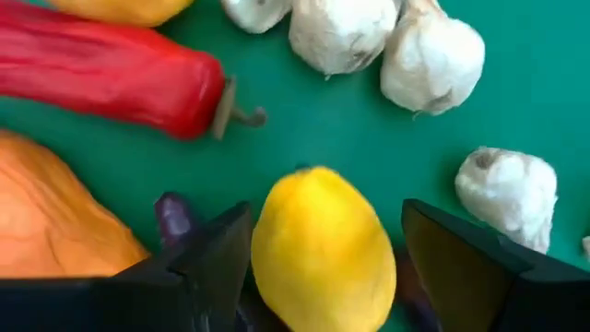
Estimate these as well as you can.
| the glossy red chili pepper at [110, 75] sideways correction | left: 8 centimetres |
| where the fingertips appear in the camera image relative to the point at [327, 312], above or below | above |
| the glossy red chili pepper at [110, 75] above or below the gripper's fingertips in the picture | above |
